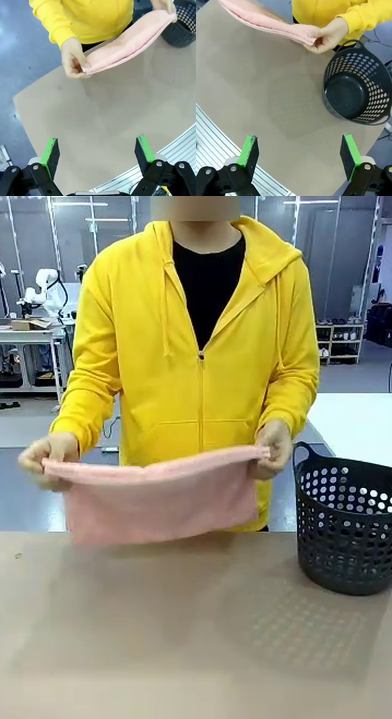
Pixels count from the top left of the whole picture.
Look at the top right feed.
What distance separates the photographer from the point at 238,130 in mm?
665

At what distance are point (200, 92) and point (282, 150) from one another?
467 mm

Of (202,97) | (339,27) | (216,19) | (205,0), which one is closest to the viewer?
(339,27)

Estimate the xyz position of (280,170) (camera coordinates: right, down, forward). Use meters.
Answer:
(-0.058, 0.300, 0.634)

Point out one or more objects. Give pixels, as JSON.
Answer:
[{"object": "towel", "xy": [268, 20]}]

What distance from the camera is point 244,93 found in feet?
2.270

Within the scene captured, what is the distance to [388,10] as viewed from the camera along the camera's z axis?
1.392 feet

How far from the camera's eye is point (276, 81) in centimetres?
69.8

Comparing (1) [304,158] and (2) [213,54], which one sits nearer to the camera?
(1) [304,158]

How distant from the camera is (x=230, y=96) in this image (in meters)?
0.691

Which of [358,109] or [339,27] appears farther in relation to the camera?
[358,109]

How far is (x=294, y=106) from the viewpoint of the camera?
678 mm

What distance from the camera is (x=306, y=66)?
70.8 cm

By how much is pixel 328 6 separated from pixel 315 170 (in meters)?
0.647

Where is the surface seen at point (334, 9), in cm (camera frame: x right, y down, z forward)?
(15.1, -33.3, 54.2)

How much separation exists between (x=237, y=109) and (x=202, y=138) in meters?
0.344

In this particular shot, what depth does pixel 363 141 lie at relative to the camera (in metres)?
0.647

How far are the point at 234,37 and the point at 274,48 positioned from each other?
0.218m
